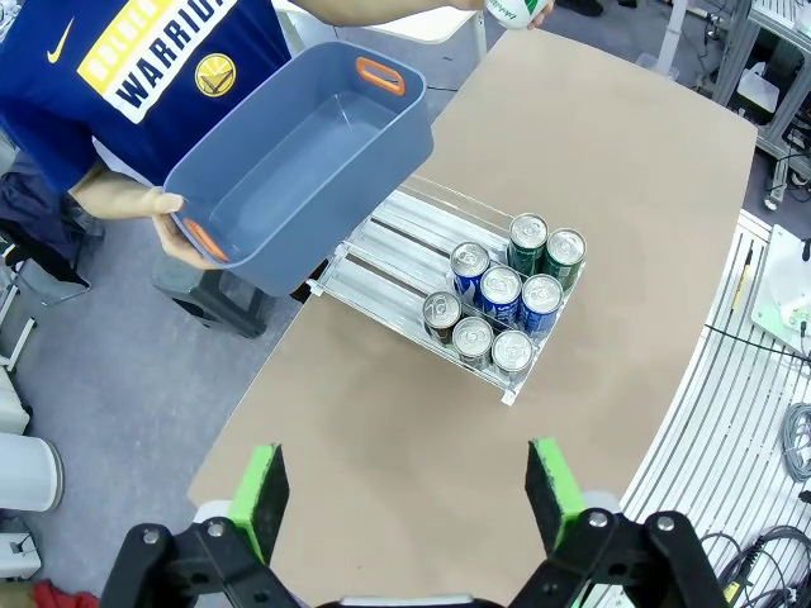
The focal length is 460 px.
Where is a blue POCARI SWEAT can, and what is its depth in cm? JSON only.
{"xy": [541, 294], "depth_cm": 54.6}
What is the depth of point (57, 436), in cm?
178.4
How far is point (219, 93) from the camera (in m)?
0.57
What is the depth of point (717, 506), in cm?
63.7
